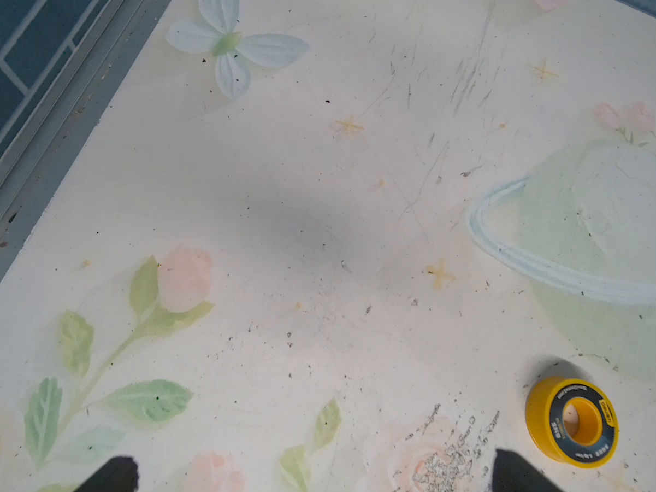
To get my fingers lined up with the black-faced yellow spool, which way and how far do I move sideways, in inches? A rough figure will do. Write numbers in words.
Right seven inches.
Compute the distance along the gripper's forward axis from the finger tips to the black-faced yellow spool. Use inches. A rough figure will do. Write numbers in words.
Five inches.
